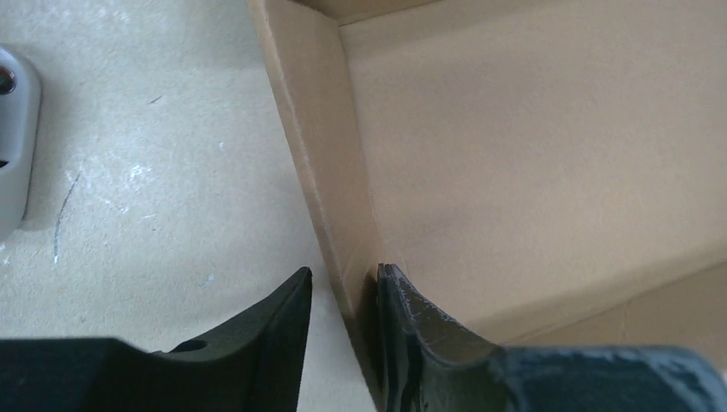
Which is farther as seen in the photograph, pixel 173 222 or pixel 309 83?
pixel 173 222

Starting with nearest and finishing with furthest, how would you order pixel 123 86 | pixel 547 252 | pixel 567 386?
pixel 567 386 → pixel 123 86 → pixel 547 252

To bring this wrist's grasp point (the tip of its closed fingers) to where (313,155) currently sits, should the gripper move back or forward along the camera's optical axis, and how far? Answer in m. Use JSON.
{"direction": "back", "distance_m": 0.034}

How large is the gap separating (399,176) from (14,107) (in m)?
0.144

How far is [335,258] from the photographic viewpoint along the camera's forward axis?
0.117 m

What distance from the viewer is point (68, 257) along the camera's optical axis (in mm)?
145

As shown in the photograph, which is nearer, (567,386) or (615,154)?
(567,386)

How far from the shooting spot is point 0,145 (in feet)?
0.409

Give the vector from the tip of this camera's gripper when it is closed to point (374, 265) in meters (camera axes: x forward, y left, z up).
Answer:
(0.006, -0.010, 0.000)

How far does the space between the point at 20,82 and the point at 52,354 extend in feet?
0.468

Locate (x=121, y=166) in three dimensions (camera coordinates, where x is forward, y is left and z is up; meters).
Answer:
(0.145, 0.098, 0.016)

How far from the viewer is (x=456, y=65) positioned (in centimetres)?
17.0

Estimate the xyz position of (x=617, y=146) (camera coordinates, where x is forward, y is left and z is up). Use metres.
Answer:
(0.199, -0.136, 0.033)

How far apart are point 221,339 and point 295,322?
3.5 centimetres

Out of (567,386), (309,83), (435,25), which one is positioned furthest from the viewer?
(435,25)

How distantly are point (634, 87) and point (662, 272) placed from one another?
0.108m

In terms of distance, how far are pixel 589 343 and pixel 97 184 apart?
24.6 centimetres

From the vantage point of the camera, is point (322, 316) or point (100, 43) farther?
point (322, 316)

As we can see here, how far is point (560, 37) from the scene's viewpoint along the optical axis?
0.596 feet

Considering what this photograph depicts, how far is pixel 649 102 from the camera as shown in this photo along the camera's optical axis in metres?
0.203

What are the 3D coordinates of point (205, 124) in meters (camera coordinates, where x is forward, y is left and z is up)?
(0.151, 0.067, 0.034)

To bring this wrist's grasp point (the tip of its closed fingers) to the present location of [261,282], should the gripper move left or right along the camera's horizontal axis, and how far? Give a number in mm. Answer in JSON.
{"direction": "left", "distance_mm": 42}

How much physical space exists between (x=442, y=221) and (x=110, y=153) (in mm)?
145

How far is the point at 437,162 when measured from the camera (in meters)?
0.175

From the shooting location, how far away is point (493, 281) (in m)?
0.193

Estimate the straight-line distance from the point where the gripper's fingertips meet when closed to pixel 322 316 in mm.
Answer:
44

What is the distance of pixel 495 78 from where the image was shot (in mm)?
175
